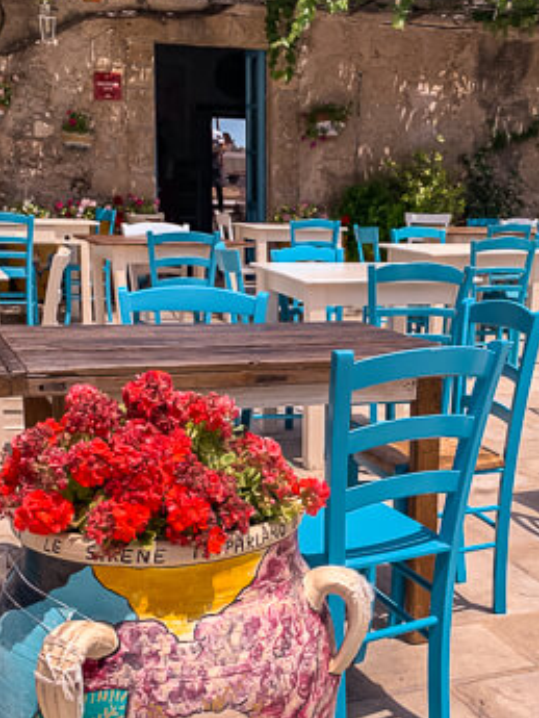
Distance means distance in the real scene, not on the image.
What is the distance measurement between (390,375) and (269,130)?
377 inches

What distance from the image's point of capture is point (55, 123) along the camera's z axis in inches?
419

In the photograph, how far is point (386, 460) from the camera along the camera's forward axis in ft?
9.70

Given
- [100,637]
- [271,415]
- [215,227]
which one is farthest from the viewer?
[215,227]

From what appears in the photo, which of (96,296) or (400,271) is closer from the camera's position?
(400,271)

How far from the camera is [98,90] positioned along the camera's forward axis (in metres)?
10.7

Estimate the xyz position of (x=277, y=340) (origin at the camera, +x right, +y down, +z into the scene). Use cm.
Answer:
(3, -5, 305)

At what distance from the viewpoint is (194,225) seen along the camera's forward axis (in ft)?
48.8

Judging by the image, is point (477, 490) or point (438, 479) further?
point (477, 490)

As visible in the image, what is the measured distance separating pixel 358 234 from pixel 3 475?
7045mm

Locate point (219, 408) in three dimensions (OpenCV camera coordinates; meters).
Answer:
(-0.07, 0.07, 1.45)

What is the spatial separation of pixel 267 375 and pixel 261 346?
232 millimetres

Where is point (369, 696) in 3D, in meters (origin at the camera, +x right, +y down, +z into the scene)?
(0.25, 0.84, 2.52)

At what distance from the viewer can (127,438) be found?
1350 millimetres

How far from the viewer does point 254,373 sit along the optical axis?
2.70 metres

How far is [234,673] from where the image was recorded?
132 centimetres

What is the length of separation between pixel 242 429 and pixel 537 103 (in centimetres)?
1143

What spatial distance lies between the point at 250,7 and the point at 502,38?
2916 millimetres

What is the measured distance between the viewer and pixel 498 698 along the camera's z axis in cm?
250

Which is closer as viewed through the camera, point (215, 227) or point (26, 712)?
point (26, 712)

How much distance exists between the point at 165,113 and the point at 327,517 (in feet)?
45.1

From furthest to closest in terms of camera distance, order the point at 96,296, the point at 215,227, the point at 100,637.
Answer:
the point at 215,227 > the point at 96,296 > the point at 100,637

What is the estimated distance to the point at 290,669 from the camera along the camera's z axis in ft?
4.47
